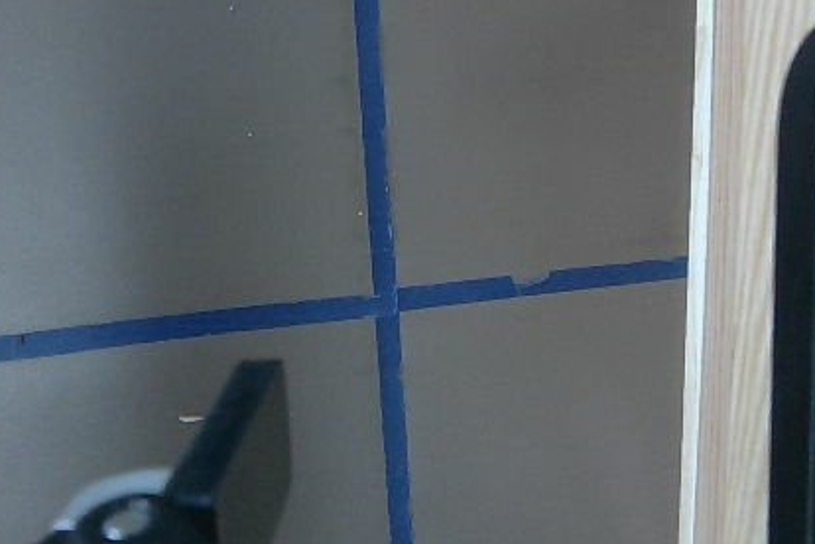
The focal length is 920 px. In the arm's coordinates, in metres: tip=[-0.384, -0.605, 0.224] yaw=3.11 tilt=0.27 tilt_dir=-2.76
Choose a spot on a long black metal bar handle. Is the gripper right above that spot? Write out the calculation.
Long black metal bar handle: at (814, 347)
Spot straight below the gripper: (402, 212)
Error right in the image ~ 0.030 m
Error up in the image ~ 0.013 m (measured parallel to the ground, though from here the point appears below the landing spot)
Image right, in the arm's axes = (cos(yaw), sin(yaw)) = (cos(3.11), sin(3.11)) = (-1.000, 0.032)
Image up, in the arm's axes = (-sin(yaw), cos(yaw)) = (-0.032, -1.000)
Move = error right * image right + error up * image up = 0.030 * (-1.000, 0.032) + 0.013 * (-0.032, -1.000) = (-0.030, -0.012) m
Target = tip + move = (-0.384, -0.605) + (-0.030, -0.012) = (-0.414, -0.617) m
Length of the move = sqrt((-0.030)**2 + (-0.012)**2) = 0.032 m
Lined up (within 0.02 m)? 0.032 >= 0.02, so no
